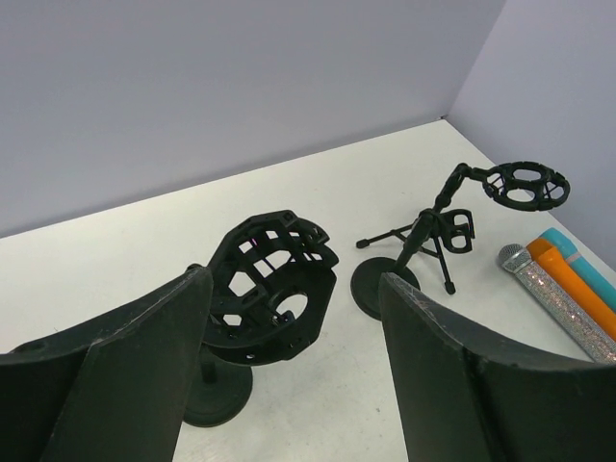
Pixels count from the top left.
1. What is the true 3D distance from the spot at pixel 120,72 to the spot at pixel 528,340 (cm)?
approx. 72.3 centimeters
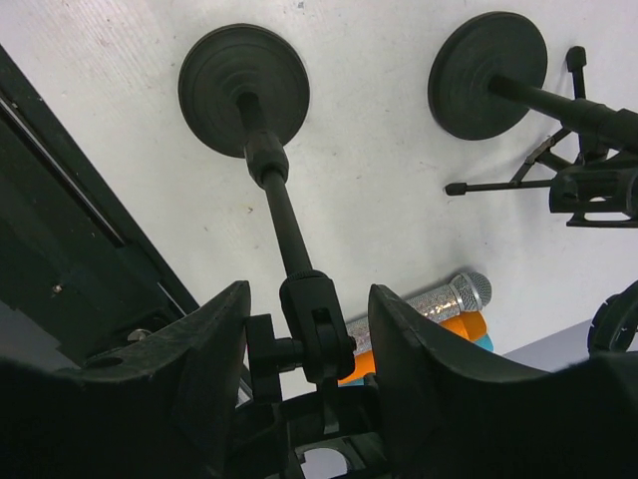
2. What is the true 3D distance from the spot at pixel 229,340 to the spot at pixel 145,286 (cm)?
approx. 36.2 centimeters
